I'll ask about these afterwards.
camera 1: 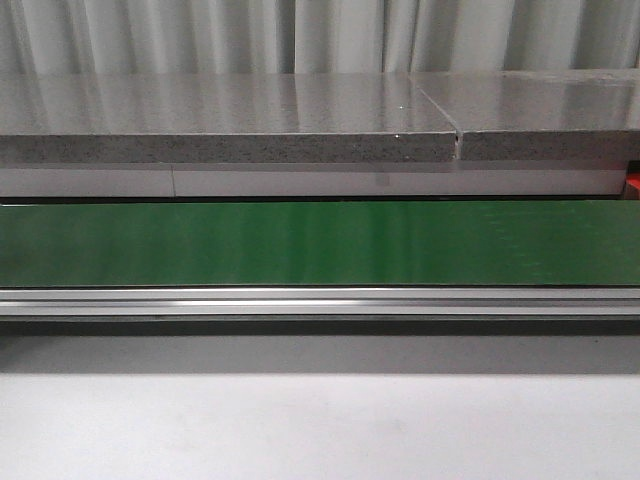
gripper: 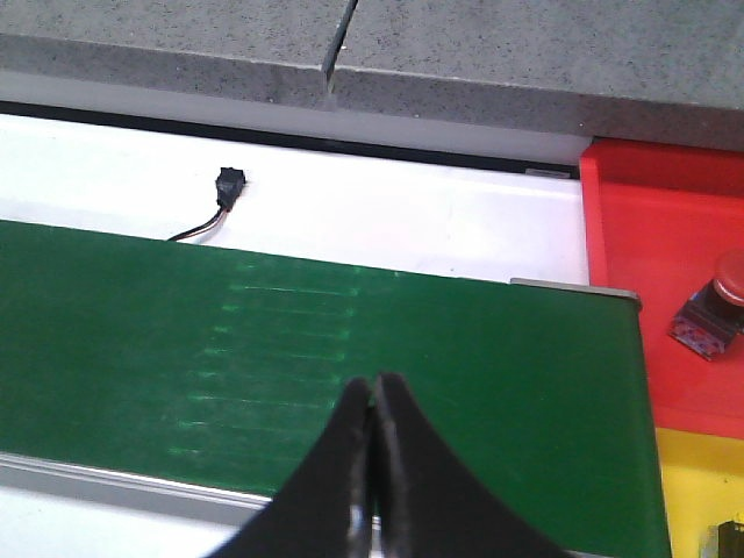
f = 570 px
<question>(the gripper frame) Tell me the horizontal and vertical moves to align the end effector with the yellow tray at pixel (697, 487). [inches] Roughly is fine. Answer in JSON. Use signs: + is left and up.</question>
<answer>{"left_in": -8, "up_in": -7}</answer>
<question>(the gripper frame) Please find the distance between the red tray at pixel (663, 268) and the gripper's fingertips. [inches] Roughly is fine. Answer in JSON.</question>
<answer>{"estimate_in": 16}</answer>
